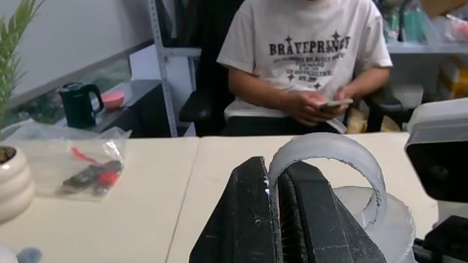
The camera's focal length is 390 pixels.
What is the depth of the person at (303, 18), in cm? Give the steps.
Physical size ≈ 46.5 cm
Opposite edges: (225, 37), (372, 3)
Size in pixels = √((372 − 225)² + (37 − 3)²) = 151 px
Distance from the camera = focal length × physical size / size in pixels = 390 × 46.5 / 151 = 120.1 cm
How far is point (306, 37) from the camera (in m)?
1.17
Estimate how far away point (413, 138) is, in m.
0.18
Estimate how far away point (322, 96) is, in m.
1.14
